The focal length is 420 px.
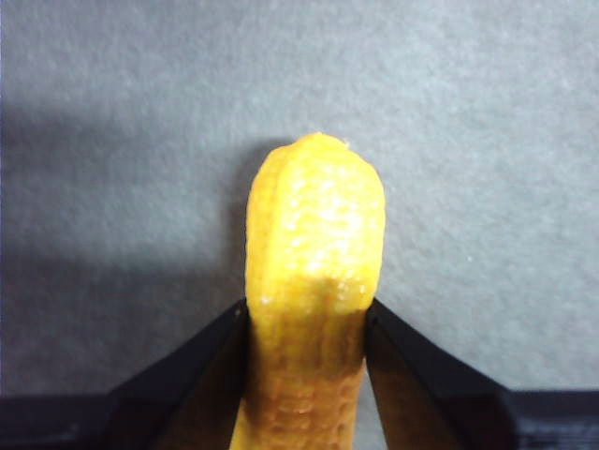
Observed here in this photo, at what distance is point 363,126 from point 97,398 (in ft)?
0.40

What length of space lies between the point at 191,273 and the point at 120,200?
0.04 metres

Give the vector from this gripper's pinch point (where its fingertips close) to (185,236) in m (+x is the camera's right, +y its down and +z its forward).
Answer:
(-0.043, -0.023, 0.020)

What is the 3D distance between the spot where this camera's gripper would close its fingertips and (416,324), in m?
0.05

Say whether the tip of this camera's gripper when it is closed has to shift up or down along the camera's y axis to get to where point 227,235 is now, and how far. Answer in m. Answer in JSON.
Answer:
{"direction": "up", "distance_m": 0.023}

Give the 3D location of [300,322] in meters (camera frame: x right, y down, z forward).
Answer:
(-0.001, 0.025, 0.111)

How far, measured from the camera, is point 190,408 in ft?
0.26

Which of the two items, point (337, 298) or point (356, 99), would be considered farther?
point (356, 99)

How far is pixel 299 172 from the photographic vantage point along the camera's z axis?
4.55 inches

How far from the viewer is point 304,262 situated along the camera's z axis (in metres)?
0.11

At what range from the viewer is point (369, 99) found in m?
0.16

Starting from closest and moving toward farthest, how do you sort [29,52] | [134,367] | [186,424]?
[186,424], [134,367], [29,52]

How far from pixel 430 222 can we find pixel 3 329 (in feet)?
0.51

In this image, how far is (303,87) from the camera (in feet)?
0.52

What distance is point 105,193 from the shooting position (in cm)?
15.3

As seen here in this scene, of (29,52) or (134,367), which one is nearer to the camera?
(134,367)

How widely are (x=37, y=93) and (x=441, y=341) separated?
16.1 centimetres

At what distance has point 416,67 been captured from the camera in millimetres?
163

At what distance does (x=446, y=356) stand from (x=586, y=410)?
0.03 m

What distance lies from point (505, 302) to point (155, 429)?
13.2 centimetres

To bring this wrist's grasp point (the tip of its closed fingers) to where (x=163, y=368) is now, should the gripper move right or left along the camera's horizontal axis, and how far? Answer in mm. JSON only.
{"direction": "left", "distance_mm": 29}

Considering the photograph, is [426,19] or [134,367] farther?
[426,19]

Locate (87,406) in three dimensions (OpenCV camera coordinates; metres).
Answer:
(-0.041, 0.034, 0.080)

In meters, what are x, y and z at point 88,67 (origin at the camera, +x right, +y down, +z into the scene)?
(-0.080, -0.058, 0.156)

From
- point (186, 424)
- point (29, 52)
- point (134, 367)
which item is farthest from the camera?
point (29, 52)

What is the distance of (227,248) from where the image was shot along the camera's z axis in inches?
6.03

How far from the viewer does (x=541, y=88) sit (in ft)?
0.54
